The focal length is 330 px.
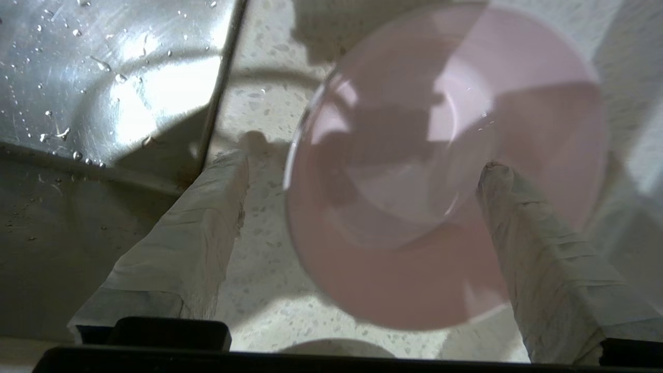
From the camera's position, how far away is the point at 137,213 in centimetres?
33.4

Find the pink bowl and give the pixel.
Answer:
[445,166]

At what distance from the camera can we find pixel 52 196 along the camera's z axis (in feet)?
1.05

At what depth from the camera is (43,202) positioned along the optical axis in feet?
1.04

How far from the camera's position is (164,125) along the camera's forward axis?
0.33 m

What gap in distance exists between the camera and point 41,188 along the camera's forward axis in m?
0.32

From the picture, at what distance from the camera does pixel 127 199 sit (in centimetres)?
33.3
